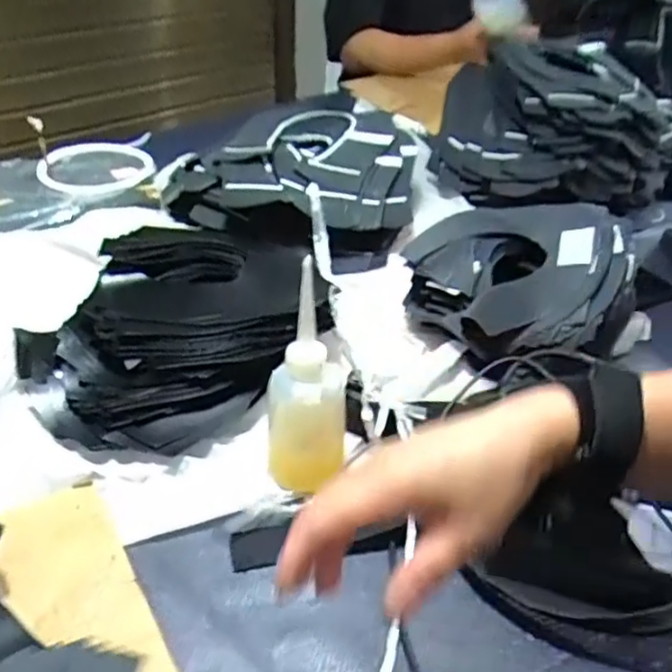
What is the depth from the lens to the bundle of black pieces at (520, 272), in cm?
67.9
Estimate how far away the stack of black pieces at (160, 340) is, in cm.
62.4
